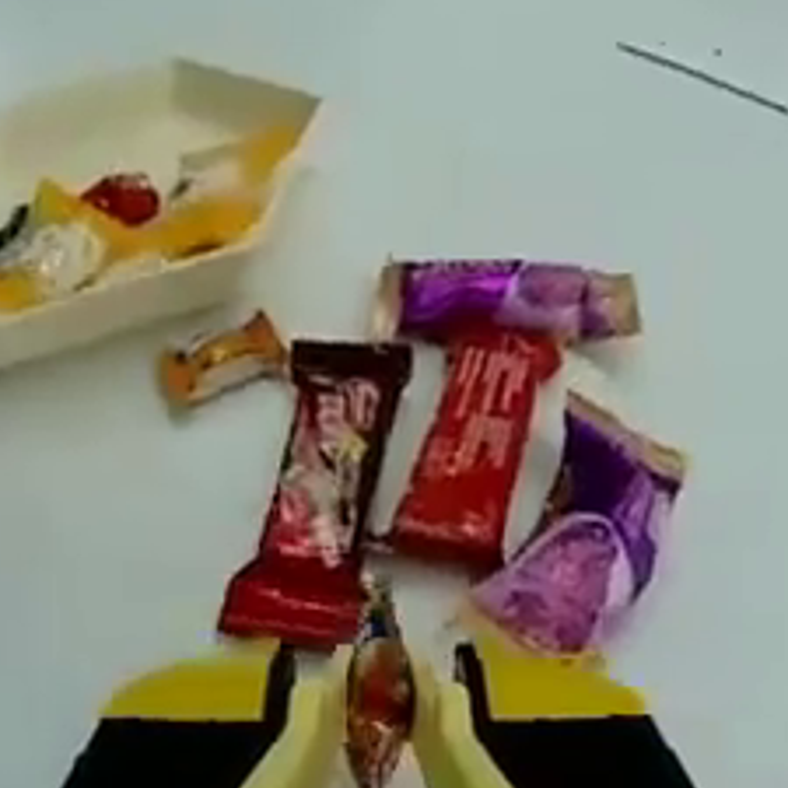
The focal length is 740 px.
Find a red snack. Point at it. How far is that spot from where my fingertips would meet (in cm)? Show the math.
Where the fingertips would meet: pixel (444, 630), depth ≈ 12.8 cm
Red snack: pixel (450, 516), depth ≈ 18.2 cm
Ahead = object depth − fingertip depth = 18.2 − 12.8 = 5.4 cm
Right of the fingertips ≈ 0.6 cm
Down from the fingertips ≈ -0.8 cm
Distance = √(ahead² + right² + down²) = √(5.4² + 0.6² + (-0.8)²) = 5.5 cm
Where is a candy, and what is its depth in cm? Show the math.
Pixel: (558, 302)
Edges: (380, 297), (636, 303)
Size in pixels = √((636 − 380)² + (303 − 297)²) = 256 px
Physical size ≈ 8.6 cm
Distance = focal length × physical size ÷ size in pixels = 740 × 8.6 ÷ 256 = 24.9 cm
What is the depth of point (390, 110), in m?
0.380
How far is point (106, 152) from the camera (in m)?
0.358
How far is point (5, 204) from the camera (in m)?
0.333
